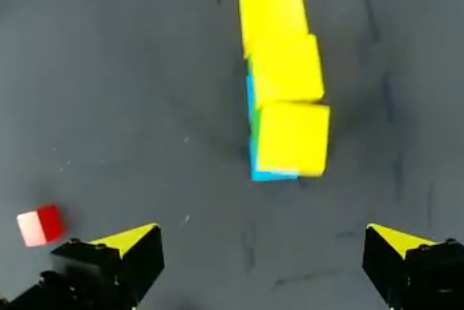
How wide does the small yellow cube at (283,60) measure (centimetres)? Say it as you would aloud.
Three centimetres.

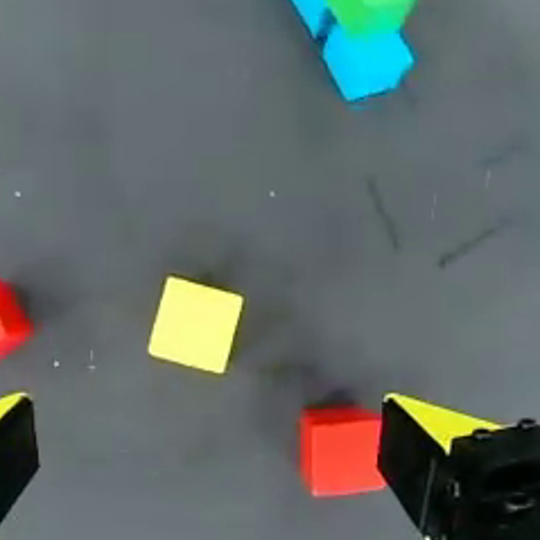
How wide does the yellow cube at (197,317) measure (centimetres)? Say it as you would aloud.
Three centimetres.

